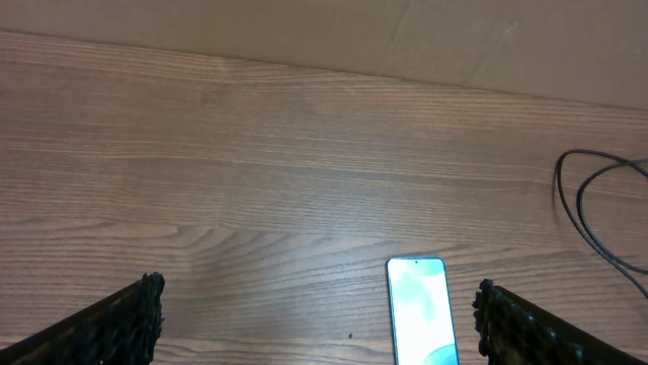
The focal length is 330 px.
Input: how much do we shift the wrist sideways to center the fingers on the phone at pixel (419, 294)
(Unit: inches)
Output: Right: 5in.
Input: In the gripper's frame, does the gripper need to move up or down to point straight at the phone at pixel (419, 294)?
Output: Down.
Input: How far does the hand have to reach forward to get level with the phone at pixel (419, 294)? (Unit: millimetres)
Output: About 231mm.
